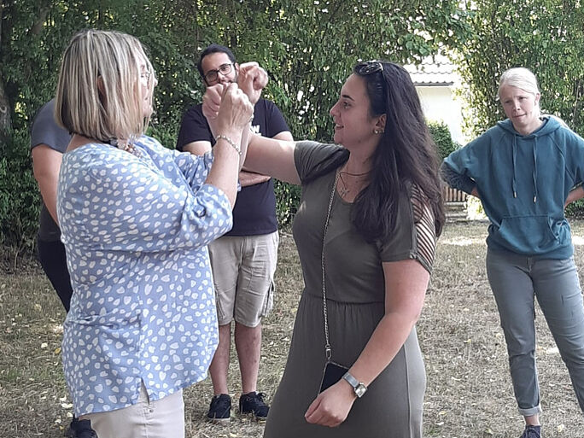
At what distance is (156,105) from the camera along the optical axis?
10230 mm

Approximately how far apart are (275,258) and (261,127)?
794 millimetres

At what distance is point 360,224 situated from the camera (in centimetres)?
243

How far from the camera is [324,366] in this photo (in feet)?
8.29

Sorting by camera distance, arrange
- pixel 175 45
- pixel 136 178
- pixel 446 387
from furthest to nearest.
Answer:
pixel 175 45 → pixel 446 387 → pixel 136 178

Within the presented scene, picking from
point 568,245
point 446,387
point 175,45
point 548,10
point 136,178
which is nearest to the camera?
point 136,178

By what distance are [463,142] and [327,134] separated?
17.3ft

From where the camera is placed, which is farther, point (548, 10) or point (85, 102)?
point (548, 10)

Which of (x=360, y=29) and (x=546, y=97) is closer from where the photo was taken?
(x=360, y=29)

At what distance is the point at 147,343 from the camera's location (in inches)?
88.2

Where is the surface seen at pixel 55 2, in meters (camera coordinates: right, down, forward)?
(-2.72, -2.49, 9.49)

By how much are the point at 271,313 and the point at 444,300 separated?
1.78 meters

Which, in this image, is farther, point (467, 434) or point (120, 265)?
point (467, 434)

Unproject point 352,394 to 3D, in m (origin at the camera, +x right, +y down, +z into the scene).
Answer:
(0.17, 0.51, 2.37)

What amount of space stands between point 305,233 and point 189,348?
53 cm

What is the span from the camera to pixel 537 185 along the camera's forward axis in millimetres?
4302

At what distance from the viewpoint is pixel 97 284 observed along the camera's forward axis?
2.22m

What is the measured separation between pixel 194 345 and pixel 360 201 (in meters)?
0.65

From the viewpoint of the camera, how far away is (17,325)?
722 cm

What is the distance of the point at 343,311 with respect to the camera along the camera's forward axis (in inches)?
99.2

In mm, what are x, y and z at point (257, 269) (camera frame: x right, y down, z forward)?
(-203, 296, 4832)

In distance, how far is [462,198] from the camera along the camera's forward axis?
16181 millimetres

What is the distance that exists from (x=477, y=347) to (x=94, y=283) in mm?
4677
